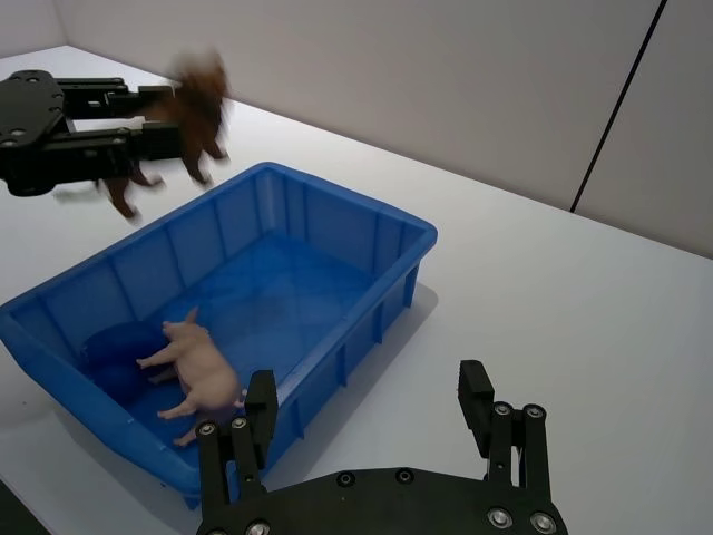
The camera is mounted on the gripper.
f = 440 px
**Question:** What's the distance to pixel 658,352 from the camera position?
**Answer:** 34.2 centimetres

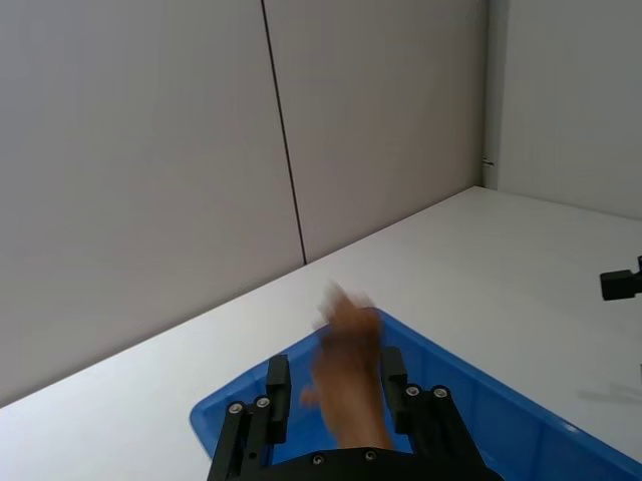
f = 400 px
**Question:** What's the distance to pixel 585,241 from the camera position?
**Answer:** 56.1 centimetres

